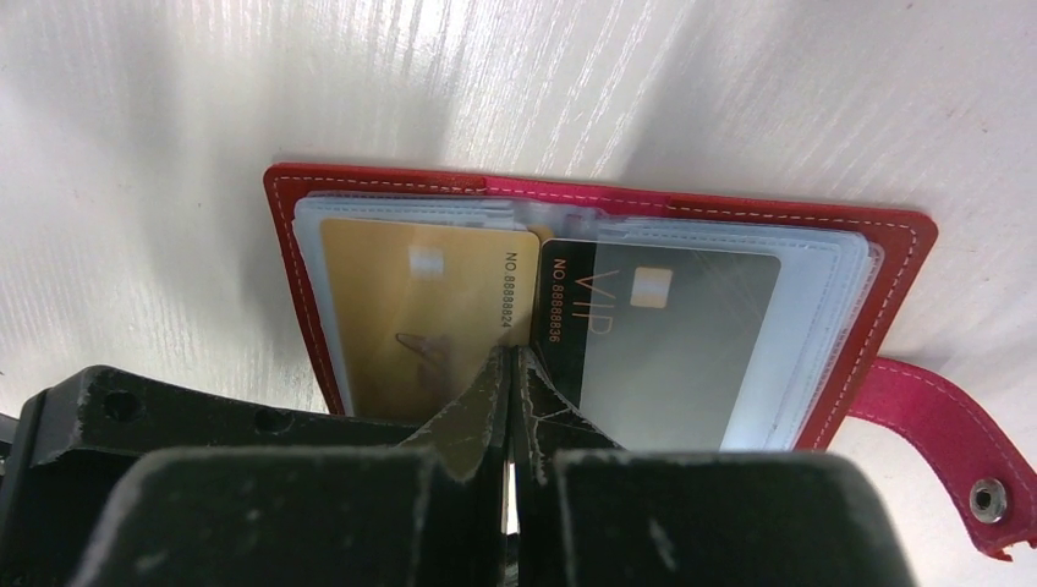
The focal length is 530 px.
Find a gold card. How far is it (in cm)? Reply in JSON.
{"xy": [433, 284], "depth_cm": 13.7}
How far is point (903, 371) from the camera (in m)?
0.134
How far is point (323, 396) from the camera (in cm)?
18.7
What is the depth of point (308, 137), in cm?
13.1
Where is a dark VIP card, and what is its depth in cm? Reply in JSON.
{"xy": [649, 311], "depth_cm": 13.1}
